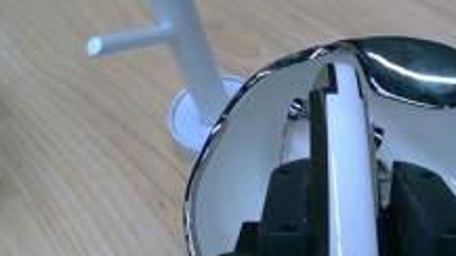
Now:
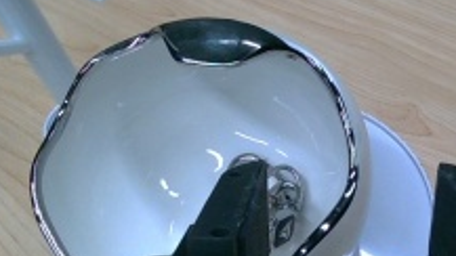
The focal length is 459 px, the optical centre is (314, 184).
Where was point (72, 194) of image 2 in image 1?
[220, 219]
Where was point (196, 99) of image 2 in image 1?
hidden
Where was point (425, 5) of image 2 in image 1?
out of view
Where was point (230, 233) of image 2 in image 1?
on the gripper
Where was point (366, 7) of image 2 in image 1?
out of view
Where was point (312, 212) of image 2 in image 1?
out of view
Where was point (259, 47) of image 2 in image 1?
out of view
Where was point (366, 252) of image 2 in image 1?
out of view
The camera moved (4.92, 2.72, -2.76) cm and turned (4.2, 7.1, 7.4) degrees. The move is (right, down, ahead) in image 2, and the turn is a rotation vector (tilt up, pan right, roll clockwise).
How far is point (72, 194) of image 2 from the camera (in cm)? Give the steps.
Same point in image 1: (220, 219)
Lens distortion: small
With the camera's turn undone = (220, 219) rotated by (-4.2, -7.1, -7.4) degrees = (166, 271)
Disparity in x = 166 - 72 = 94 px
Pixels from centre = 166 - 314 = -148 px
Depth = (focal length · move right - pixels from centre · move ahead) / disparity = (459 · 4.92 - (-148) · (-2.76)) / 94 = (2258.28 - 408.48) / 94 = 1849.8 / 94 = 19.7 cm
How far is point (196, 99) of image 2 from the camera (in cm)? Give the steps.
Same point in image 1: hidden, so can't triangulate
Estimated depth ≈ 22.4 cm
